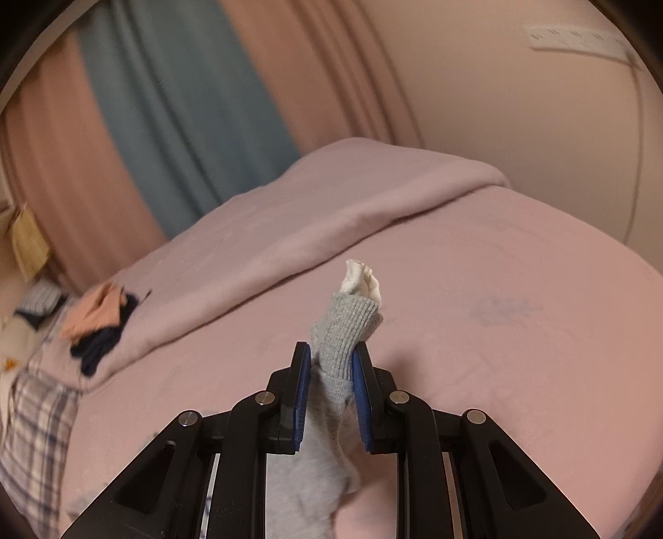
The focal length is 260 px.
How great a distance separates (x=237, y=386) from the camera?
38.6 cm

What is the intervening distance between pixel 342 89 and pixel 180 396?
1.414 meters

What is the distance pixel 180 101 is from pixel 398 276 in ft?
4.073

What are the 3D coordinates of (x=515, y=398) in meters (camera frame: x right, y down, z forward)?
(0.201, 0.123, 0.205)

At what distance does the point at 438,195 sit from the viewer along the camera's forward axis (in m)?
0.530

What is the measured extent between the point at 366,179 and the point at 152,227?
115.5 cm

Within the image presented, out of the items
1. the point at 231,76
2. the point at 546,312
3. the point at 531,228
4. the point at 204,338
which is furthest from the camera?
the point at 231,76

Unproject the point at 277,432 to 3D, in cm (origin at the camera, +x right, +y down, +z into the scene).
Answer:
(-1.6, 4.4, 6.7)

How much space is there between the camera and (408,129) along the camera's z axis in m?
1.210

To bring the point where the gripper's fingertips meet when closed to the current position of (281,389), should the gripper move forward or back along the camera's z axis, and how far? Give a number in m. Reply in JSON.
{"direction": "back", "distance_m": 0.043}

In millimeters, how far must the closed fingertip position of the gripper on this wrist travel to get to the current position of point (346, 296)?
32

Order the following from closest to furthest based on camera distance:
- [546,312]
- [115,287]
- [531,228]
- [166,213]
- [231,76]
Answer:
1. [546,312]
2. [531,228]
3. [115,287]
4. [231,76]
5. [166,213]

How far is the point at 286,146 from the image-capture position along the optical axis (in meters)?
1.135

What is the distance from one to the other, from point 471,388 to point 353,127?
132.1 cm

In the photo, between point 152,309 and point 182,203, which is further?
point 182,203

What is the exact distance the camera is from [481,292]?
333mm

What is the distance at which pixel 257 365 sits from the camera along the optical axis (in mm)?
408

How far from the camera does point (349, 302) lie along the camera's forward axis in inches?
5.21

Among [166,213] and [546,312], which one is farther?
[166,213]

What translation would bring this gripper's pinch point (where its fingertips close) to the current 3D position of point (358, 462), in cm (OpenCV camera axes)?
(3.0, 15.7, 10.2)

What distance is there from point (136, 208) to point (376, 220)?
1267 mm

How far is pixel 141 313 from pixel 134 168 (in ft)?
2.827

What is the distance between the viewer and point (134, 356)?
0.569 m

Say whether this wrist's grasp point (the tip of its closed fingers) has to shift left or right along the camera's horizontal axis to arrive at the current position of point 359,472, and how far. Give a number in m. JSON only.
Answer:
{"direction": "right", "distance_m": 0.029}

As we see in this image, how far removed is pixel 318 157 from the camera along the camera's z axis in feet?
3.389

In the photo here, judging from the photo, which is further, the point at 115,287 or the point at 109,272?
the point at 109,272

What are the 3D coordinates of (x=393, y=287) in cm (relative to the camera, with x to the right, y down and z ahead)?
(10.5, 0.3, 42.2)
